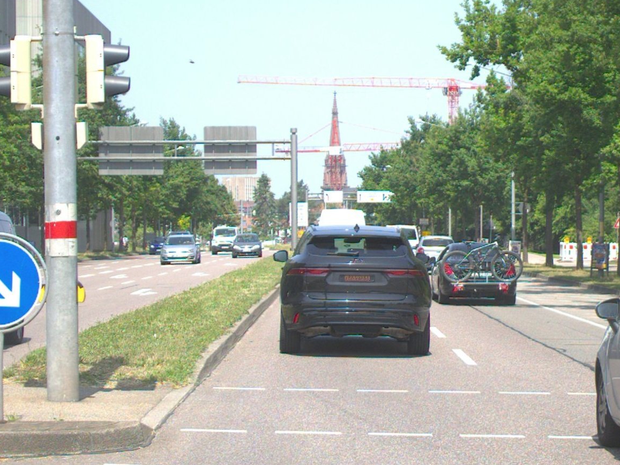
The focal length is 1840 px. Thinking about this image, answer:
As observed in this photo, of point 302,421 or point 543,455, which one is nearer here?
point 543,455

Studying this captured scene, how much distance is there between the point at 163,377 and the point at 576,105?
39.0 m

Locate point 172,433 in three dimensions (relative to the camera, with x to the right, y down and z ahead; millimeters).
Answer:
(-1024, 1491, 13734)

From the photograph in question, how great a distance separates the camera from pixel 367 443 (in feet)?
43.8

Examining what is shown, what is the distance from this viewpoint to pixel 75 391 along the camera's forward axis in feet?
52.2

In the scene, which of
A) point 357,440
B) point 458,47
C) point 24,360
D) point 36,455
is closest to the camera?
point 36,455

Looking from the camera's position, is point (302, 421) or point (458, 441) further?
point (302, 421)

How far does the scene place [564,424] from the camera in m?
14.9

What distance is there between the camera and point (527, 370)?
20.6 meters

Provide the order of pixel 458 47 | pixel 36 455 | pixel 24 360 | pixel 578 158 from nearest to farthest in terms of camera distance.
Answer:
pixel 36 455 < pixel 24 360 < pixel 458 47 < pixel 578 158

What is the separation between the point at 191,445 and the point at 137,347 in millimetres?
7039

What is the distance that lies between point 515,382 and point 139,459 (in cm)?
744

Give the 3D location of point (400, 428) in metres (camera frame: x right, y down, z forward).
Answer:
(0.71, 1.53, 14.35)

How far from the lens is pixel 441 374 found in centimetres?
1994

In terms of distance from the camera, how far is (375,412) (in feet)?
51.2

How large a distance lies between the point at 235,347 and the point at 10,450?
9.60 m

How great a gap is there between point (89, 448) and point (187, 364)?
6037 millimetres

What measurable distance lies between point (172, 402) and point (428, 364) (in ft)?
19.7

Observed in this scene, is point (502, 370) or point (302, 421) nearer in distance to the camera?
point (302, 421)

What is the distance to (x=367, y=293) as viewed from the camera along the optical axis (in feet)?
72.2

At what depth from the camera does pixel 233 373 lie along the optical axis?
19.6 m

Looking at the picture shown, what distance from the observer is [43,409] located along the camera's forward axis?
15.2 m

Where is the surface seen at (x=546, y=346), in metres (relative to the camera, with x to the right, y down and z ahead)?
(3.26, 1.56, 25.25)
